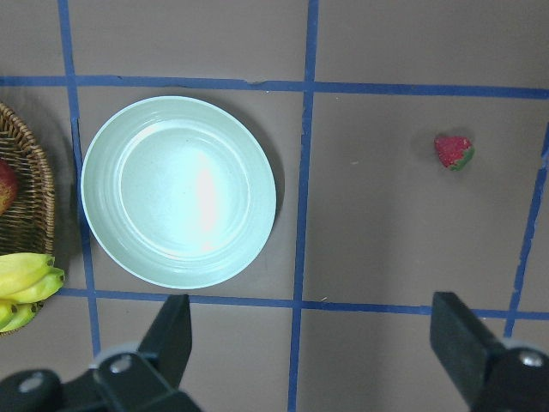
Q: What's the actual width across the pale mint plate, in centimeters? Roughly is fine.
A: 19 centimeters
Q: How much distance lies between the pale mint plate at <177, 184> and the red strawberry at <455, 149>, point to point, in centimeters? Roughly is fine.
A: 27 centimeters
